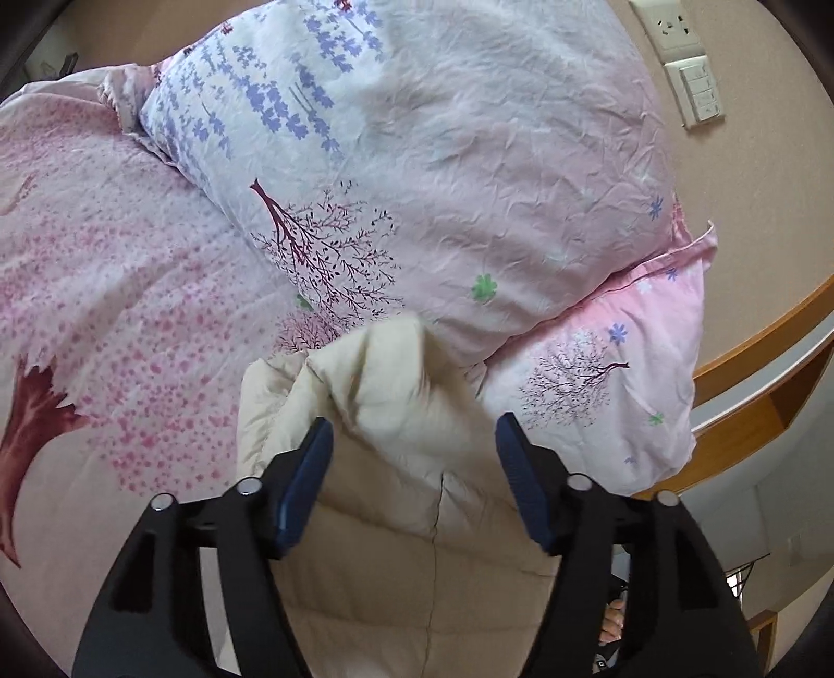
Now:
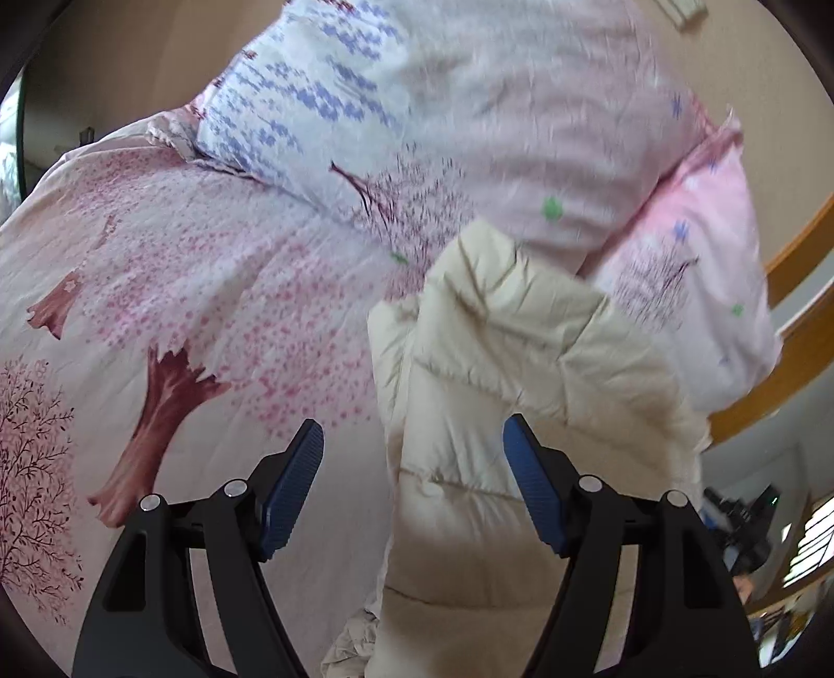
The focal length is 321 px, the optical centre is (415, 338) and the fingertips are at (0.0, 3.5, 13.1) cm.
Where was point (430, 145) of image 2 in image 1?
[368, 188]
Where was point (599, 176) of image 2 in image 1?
[548, 264]
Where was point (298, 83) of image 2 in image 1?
[254, 77]
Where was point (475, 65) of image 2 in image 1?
[453, 108]
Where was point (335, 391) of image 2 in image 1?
[195, 449]
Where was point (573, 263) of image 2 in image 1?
[491, 344]
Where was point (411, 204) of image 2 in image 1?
[326, 250]
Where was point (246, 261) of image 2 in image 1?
[135, 273]
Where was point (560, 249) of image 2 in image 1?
[480, 331]
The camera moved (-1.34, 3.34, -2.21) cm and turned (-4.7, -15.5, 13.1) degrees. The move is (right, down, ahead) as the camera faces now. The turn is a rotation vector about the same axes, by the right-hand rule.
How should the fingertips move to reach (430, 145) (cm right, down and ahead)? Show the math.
Same point in image 1: (368, 188)
Lens distortion: too large to triangulate
Depth ≈ 19.5 cm
Right of the camera ≈ 1.1 cm
Down from the camera ≈ -13.5 cm
From the fingertips = (right, down, depth) - fingertips = (1.1, -13.5, 19.5) - (0.0, 3.5, 13.1) = (1.1, -17.0, 6.4) cm
Between the fingers? no
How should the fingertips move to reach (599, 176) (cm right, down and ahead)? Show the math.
Same point in image 1: (548, 264)
Lens distortion: too large to triangulate
Depth ≈ 22.1 cm
Right of the camera ≈ 16.2 cm
Down from the camera ≈ -14.2 cm
From the fingertips = (right, down, depth) - fingertips = (16.2, -14.2, 22.1) - (0.0, 3.5, 13.1) = (16.2, -17.7, 9.0) cm
Between the fingers? no
